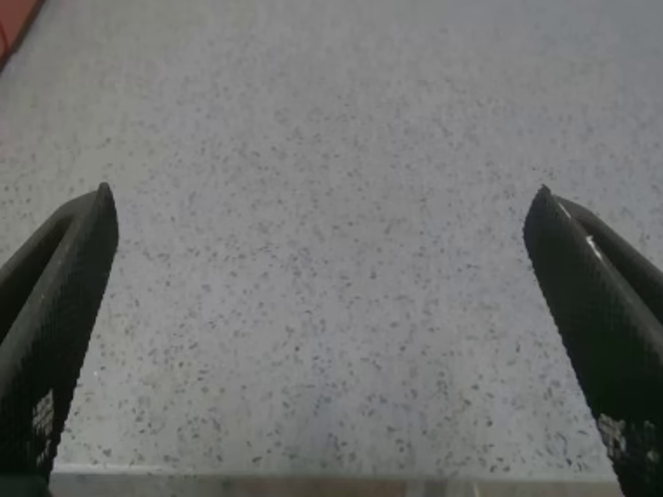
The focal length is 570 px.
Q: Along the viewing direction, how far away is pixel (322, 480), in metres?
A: I'd say 0.253 metres.
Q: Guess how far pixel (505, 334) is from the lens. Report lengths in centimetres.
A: Its depth is about 31.2 centimetres.
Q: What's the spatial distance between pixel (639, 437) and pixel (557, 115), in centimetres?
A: Approximately 41.1 centimetres.
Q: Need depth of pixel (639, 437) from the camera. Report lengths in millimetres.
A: Approximately 89 millimetres.
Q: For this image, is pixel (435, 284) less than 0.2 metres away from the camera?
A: No
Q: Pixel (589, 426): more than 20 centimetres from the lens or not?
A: Yes
